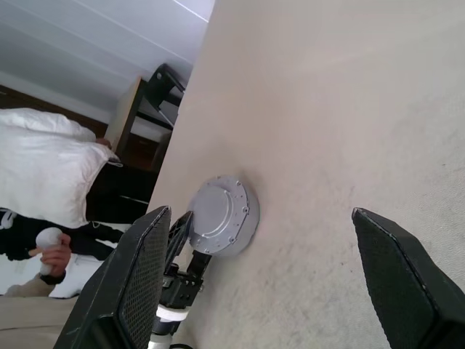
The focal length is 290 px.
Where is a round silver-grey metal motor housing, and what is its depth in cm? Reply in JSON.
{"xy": [225, 207], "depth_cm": 29.0}
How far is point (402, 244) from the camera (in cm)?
7.7
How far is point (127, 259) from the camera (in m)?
0.072
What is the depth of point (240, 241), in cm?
28.2
